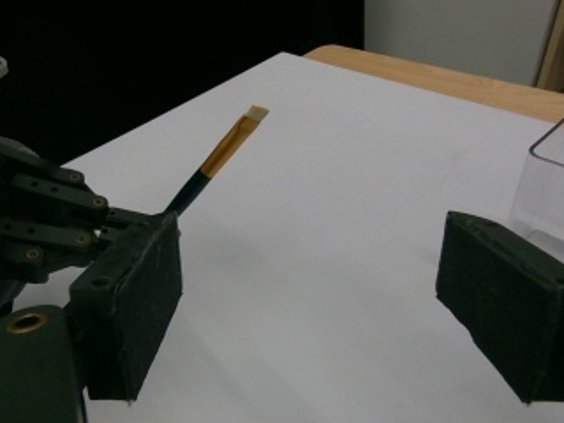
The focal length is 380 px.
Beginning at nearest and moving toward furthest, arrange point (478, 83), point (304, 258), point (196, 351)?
point (196, 351)
point (304, 258)
point (478, 83)

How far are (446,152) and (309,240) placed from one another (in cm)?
16.3

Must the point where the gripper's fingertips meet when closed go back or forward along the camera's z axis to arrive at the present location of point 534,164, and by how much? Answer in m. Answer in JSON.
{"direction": "forward", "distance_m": 0.081}

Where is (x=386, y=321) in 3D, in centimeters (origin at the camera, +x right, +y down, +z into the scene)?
(6.8, 7.1, 24.9)

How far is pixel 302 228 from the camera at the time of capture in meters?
0.324

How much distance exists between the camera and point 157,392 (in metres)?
0.240

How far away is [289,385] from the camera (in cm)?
23.0

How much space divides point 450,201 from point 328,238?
0.105 meters

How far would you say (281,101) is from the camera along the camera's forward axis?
1.624 feet

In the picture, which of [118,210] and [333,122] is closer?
[118,210]

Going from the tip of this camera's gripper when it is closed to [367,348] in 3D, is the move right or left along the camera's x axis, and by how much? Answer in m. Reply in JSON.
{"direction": "right", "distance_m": 0.046}

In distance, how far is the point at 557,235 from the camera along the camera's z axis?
0.678 feet

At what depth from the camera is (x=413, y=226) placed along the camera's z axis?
30.4 cm

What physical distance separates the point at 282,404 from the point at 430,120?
0.318 meters

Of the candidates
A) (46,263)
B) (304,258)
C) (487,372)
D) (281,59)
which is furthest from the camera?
(281,59)

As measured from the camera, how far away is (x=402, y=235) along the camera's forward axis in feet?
0.981

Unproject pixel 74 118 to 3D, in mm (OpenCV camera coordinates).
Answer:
(-654, -293, 1194)

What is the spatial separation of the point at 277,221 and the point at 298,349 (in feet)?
0.397

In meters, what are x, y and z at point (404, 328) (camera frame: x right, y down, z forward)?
(0.077, 0.074, 0.243)

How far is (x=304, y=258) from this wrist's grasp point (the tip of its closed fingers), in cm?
19.0

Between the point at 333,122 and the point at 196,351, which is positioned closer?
the point at 196,351

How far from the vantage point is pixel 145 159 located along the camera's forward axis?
44.7cm

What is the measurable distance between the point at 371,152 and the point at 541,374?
0.329 metres

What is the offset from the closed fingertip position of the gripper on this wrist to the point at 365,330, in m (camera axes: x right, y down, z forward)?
(0.047, 0.070, 0.135)

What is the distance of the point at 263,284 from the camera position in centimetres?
28.8

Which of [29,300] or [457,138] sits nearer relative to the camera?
[29,300]

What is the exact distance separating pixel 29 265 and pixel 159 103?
131.6cm
